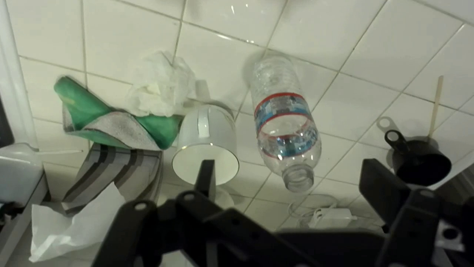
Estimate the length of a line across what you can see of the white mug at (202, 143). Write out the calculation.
Real span ≈ 7.6 cm
Opposite edges: (177, 142), (236, 145)
Span in pixels = √((236 − 177)² + (145 − 142)²) = 59 px
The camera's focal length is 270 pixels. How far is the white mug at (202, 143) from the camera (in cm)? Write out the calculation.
Depth = focal length × real span ÷ span in pixels = 270 × 7.6 ÷ 59 = 34.8 cm
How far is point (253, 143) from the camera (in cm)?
47.9
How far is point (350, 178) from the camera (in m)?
0.557
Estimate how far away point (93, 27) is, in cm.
33.4
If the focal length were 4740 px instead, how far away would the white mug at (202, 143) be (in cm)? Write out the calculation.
Depth = focal length × real span ÷ span in pixels = 4740 × 7.6 ÷ 59 = 610.6 cm
